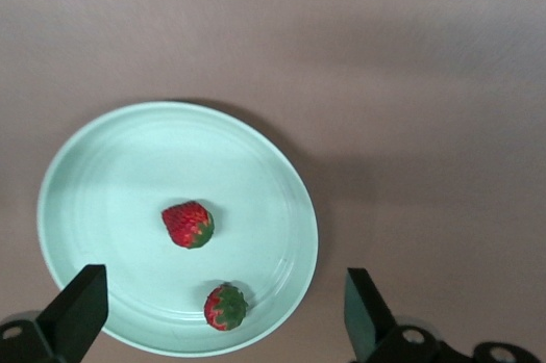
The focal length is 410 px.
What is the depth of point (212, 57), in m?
0.273
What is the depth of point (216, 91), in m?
0.278
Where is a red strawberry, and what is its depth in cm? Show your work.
Position in the image: (190, 223)
Endpoints: (181, 204), (199, 246)
Apparent size = √((199 - 181)² + (246 - 204)²) = 46 px
Physical size ≈ 3.2 cm
Distance = focal length · physical size / apparent size = 410 · 3.2 / 46 = 28.5 cm
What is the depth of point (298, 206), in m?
0.278
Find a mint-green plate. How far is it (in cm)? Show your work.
Position in the image: (148, 157)
Endpoints: (79, 130), (278, 324)
Apparent size = √((278 - 79)² + (324 - 130)²) = 278 px
Physical size ≈ 19.7 cm
Distance = focal length · physical size / apparent size = 410 · 19.7 / 278 = 29.1 cm
